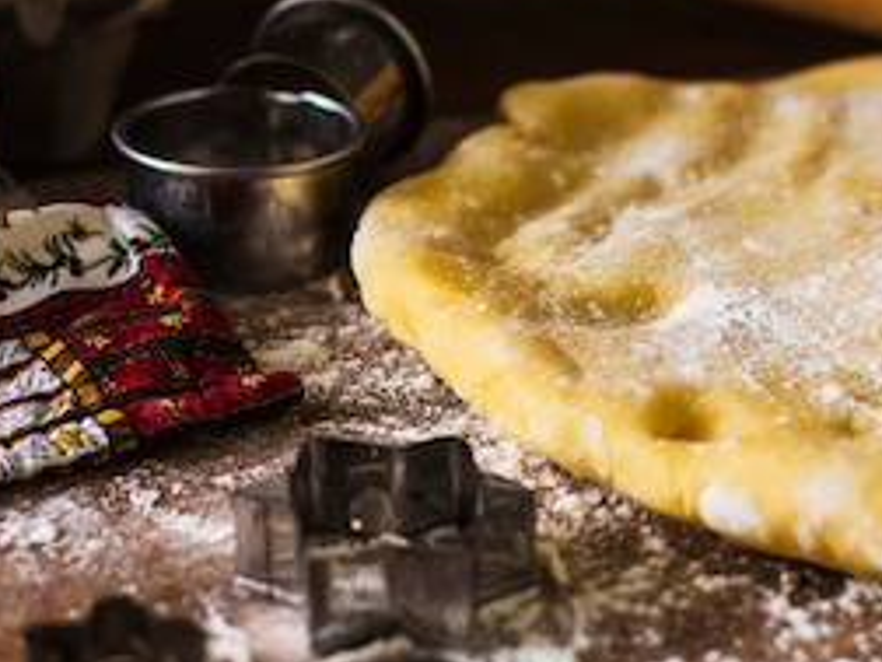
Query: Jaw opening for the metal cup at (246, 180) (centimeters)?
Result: Roughly 5.4 centimetres.
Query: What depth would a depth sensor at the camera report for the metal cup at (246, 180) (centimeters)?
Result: I'd say 76.1 centimetres.
